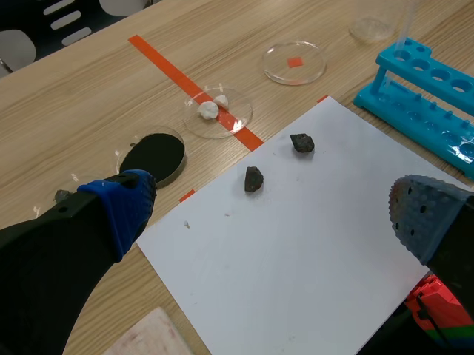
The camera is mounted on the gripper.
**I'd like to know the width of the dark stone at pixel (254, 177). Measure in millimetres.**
~20 mm

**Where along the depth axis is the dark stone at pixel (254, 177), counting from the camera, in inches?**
~12.2 in

